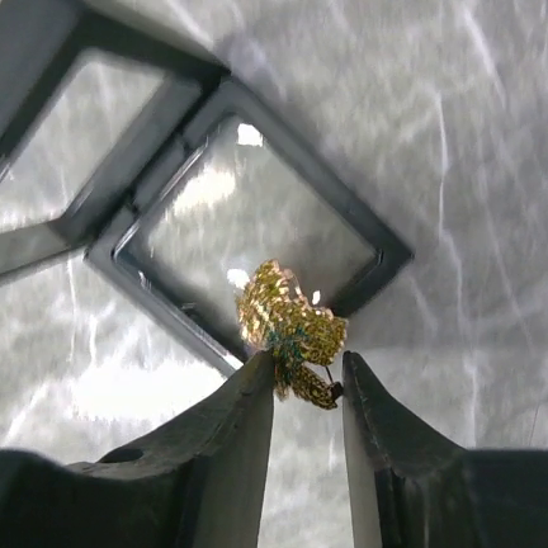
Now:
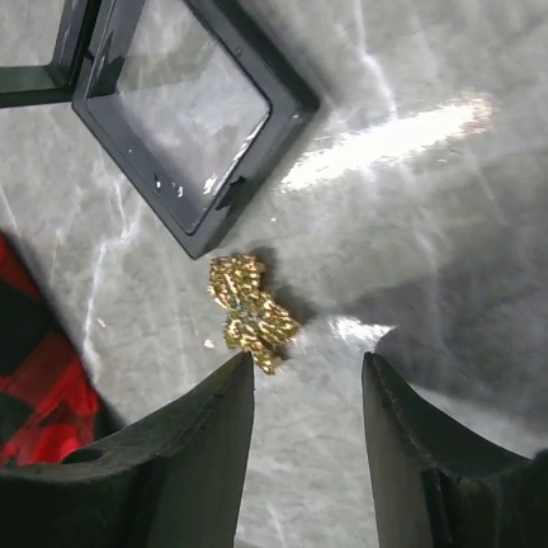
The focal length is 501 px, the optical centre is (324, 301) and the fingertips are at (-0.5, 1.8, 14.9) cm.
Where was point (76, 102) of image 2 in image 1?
[92, 252]
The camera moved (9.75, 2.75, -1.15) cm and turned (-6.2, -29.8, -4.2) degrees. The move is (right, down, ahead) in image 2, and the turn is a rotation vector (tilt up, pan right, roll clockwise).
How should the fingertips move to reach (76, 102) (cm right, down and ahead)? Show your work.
Same point in image 1: (92, 252)
Lens distortion: small
Without the rotation = (92, 252) rotated by (6.2, 29.8, 4.2) degrees = (372, 196)
Shift in x = 372 - 76 = 296 px
Pixels from centre = 372 - 324 = 48 px
Depth = (focal length · move right - pixels from centre · move ahead) / shift = (501 · 9.75 - 48 · (-1.15)) / 296 = (4884.75 - (-55.2)) / 296 = 4939.95 / 296 = 16.7 cm
Right of the camera = (x - centre x) · depth / focal length = (76 - 324) · 16.7 / 501 = -8.3 cm
Down from the camera = (y - centre y) · depth / focal length = (102 - 301) · 16.7 / 501 = -6.6 cm
Offset = (right, down, depth) - fingertips = (-8.3, -6.6, 16.7) - (-0.5, 1.8, 14.9) = (-7.8, -8.4, 1.8) cm
Between the fingers? no
